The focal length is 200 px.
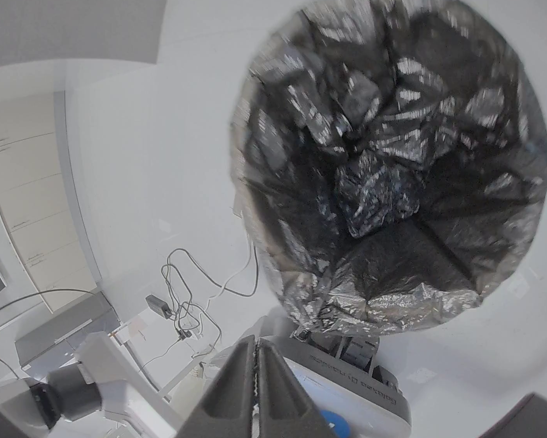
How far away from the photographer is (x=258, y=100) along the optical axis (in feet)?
0.468

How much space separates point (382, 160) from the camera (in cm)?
21.6

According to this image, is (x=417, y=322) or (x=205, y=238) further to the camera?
(x=205, y=238)

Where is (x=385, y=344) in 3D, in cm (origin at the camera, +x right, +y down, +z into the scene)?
(28.2, 29.7, 40.5)

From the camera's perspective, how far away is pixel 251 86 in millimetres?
136

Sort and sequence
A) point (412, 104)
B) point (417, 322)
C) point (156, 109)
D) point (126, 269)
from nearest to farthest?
point (417, 322)
point (412, 104)
point (156, 109)
point (126, 269)

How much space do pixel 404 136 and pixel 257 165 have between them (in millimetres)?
155

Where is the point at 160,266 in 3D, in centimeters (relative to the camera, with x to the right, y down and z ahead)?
(-53.3, 21.7, 84.6)

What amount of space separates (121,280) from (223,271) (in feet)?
4.430

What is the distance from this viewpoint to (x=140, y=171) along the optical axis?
2.248 feet

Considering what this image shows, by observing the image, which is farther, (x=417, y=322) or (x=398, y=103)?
(x=398, y=103)

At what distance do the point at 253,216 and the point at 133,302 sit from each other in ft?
5.869

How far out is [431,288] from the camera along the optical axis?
0.384 ft

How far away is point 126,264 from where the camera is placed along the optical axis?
111.6 cm

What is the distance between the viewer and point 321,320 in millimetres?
160

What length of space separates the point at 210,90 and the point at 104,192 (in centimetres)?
101.4

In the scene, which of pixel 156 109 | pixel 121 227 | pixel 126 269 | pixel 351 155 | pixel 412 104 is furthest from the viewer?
pixel 126 269

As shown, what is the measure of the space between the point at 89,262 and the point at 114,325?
1.235m

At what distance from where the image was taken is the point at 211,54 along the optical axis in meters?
0.392

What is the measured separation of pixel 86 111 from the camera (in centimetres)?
82.6

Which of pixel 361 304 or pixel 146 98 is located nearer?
pixel 361 304

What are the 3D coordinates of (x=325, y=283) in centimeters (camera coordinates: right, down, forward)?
(4.4, 5.2, 16.1)

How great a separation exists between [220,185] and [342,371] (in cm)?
48.5
